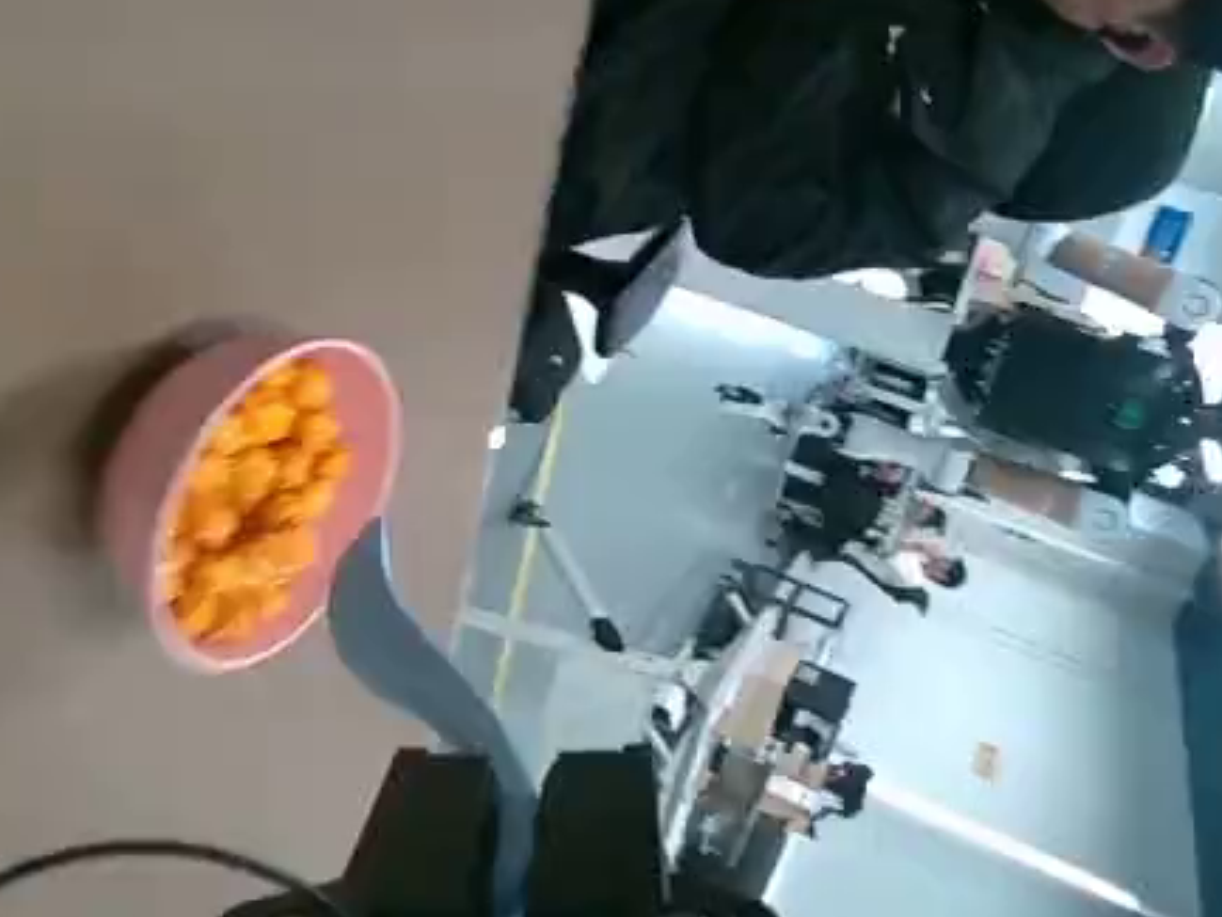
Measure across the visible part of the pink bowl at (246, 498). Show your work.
Real size ≈ 12.4 cm
Edge pixels: (155, 632), (325, 340)
Apparent size = √((325 − 155)² + (632 − 340)²) = 338 px
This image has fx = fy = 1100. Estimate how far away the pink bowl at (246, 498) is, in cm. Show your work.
Distance = focal length × real size / apparent size = 1100 × 12.4 / 338 = 40.4 cm
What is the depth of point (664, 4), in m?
0.884
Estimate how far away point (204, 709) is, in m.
0.523
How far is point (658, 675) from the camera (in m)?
2.574
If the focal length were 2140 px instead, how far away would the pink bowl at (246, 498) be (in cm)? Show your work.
Distance = focal length × real size / apparent size = 2140 × 12.4 / 338 = 78.5 cm
